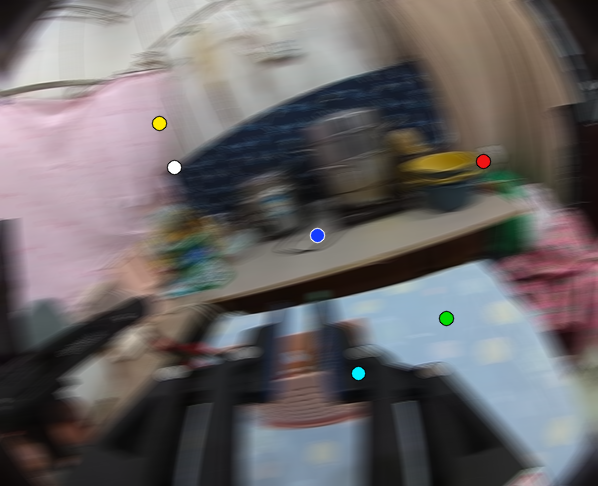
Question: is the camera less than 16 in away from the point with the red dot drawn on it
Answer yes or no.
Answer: No.

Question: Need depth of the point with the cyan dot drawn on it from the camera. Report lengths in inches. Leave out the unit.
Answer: 2.7

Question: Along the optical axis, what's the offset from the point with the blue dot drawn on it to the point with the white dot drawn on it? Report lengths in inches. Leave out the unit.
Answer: 14.2

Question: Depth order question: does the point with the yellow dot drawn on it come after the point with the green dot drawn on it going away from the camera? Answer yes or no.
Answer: Yes.

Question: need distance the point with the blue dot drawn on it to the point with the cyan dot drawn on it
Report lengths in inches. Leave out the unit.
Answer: 29.6

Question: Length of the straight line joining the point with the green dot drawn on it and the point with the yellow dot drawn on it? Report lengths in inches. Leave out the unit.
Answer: 58.0

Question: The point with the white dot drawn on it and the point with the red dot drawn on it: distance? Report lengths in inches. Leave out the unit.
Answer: 64.3

